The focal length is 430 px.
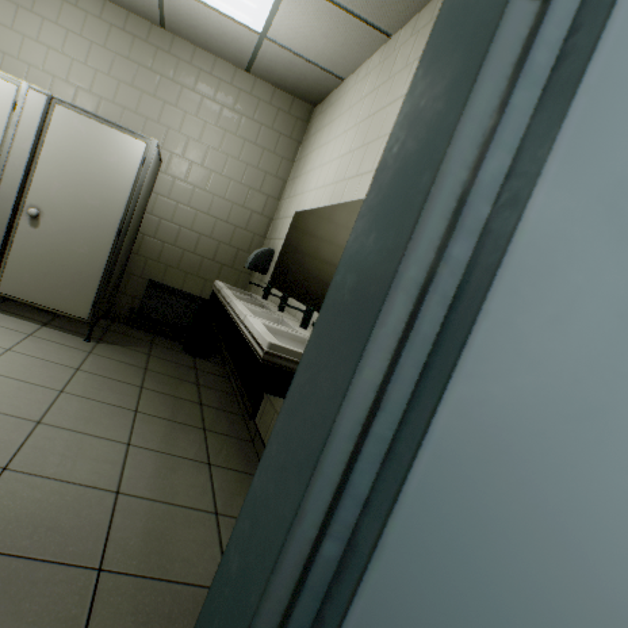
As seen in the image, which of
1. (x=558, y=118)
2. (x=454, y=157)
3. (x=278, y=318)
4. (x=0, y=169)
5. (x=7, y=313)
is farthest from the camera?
(x=7, y=313)

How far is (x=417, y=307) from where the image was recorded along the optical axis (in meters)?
0.53

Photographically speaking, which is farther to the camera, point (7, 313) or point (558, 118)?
point (7, 313)

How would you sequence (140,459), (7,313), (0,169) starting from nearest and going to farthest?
(140,459) → (0,169) → (7,313)

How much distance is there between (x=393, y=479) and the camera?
1.66ft

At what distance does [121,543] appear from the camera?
1676 millimetres

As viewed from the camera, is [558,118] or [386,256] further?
[386,256]

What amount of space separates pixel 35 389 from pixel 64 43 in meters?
3.93

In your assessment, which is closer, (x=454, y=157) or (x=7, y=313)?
(x=454, y=157)

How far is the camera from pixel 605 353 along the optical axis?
515 millimetres

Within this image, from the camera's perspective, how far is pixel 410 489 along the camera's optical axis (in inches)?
19.1

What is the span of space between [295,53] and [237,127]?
1181mm

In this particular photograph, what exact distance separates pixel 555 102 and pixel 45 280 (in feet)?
13.9

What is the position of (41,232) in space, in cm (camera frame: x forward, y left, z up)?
(366, 243, 73)

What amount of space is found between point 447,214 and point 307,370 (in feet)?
1.01

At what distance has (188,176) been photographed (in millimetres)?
5071

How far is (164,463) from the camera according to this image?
7.89 feet

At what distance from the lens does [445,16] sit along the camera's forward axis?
68 cm

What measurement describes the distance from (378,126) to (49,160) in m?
2.78

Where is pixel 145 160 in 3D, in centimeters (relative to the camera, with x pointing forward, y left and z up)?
(382, 153, 138)

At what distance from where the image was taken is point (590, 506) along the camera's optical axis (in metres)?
0.54

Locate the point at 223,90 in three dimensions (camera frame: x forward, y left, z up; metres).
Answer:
(5.04, 1.07, 2.61)

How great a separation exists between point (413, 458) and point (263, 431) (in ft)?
9.16
